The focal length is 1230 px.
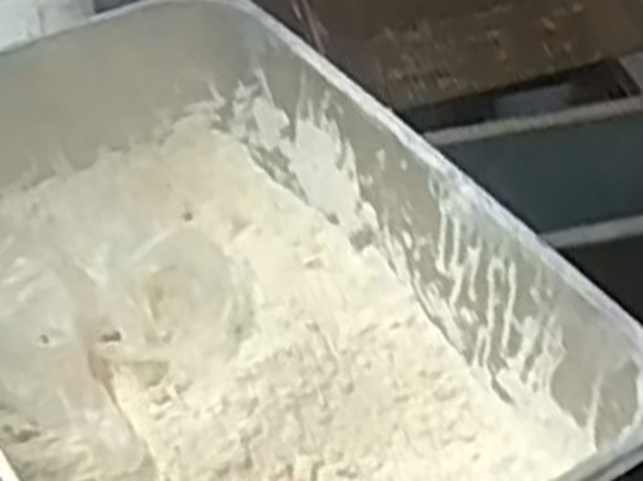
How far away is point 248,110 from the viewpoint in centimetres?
91.0

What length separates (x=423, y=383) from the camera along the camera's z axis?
77.1 centimetres

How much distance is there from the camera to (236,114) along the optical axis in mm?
916

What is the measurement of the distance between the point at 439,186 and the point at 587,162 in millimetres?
336

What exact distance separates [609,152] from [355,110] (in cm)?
30.8

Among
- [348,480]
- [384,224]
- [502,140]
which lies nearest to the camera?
[348,480]

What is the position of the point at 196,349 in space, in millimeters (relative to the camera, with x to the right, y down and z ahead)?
(-78, 69, 776)

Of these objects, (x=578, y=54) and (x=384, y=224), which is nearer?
(x=384, y=224)

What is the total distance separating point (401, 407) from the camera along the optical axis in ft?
2.492

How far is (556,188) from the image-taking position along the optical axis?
1.028 m

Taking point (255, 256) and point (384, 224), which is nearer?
point (384, 224)

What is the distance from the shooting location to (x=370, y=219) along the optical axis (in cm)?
82.4

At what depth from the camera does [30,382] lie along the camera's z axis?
2.430ft

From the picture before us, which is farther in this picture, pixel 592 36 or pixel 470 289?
pixel 592 36

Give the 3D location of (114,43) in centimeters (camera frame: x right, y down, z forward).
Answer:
(-14.6, -13.9, 87.7)

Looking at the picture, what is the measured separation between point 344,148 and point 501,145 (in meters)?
0.215

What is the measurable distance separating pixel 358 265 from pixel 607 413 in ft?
0.730

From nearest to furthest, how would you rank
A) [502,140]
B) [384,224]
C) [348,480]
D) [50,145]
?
[348,480]
[384,224]
[50,145]
[502,140]

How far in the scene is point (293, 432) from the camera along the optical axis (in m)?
0.729

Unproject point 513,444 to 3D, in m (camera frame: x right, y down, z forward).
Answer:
(0.116, 0.123, 0.737)

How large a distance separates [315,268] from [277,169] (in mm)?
86

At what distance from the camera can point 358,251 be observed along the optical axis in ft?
2.729

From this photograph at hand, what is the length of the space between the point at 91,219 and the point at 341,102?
227 millimetres
